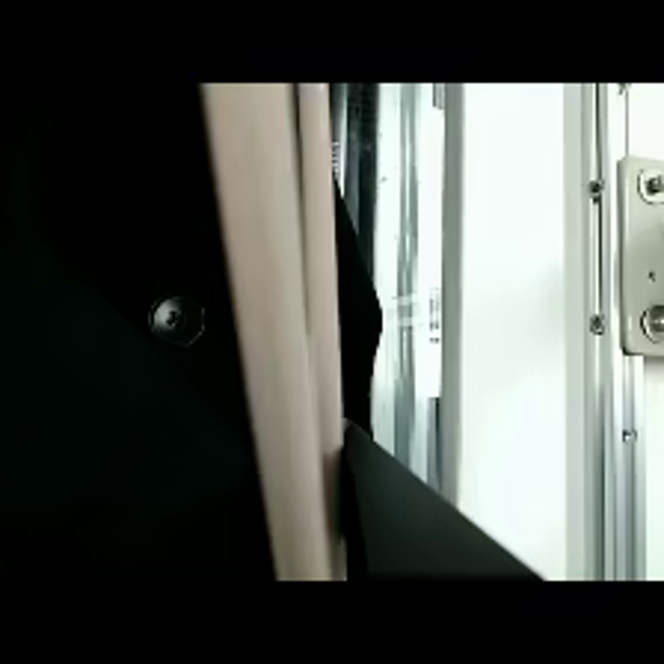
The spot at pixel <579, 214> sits 0.359 m from the camera.
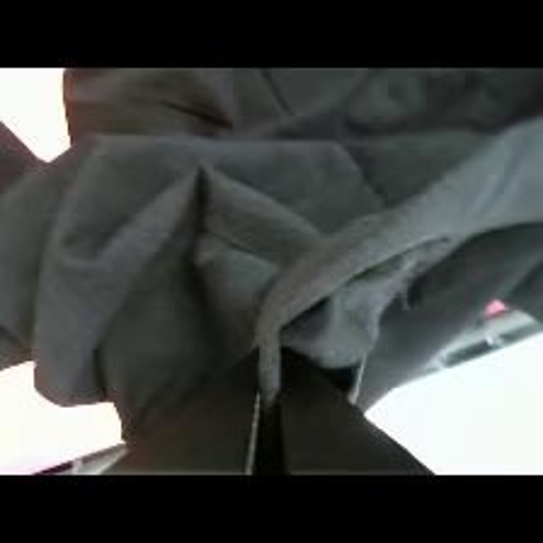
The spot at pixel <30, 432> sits 0.303 m from the camera.
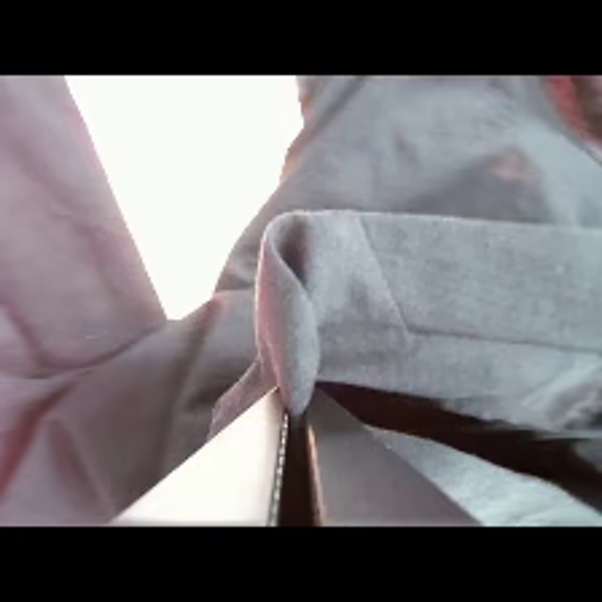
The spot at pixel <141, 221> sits 0.277 m from the camera.
